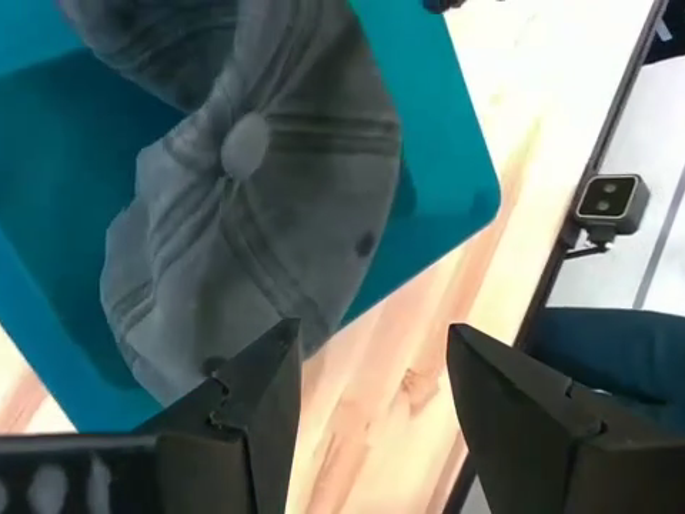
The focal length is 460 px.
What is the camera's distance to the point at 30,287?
0.207 metres

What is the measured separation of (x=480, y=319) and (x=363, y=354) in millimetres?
111

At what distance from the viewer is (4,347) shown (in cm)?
21.0

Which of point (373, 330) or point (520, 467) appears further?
point (373, 330)

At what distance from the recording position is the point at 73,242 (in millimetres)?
217

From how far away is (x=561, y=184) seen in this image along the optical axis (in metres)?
0.405

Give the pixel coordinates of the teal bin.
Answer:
(443, 159)

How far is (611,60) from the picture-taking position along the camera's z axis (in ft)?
1.403

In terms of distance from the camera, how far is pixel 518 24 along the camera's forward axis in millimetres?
364

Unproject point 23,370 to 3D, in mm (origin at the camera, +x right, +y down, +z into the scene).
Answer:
(-150, 54, 214)

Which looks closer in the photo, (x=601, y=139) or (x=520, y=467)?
(x=520, y=467)

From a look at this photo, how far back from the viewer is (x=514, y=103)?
0.368 m

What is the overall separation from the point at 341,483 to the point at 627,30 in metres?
0.473

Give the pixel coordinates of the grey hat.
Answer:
(251,202)

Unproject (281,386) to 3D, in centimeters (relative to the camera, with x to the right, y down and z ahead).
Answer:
(-1.0, 2.2, 7.9)

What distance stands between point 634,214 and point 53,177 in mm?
410

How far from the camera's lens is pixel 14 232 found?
20.5 cm

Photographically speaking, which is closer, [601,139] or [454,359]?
[454,359]

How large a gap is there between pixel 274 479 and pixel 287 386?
0.050 ft
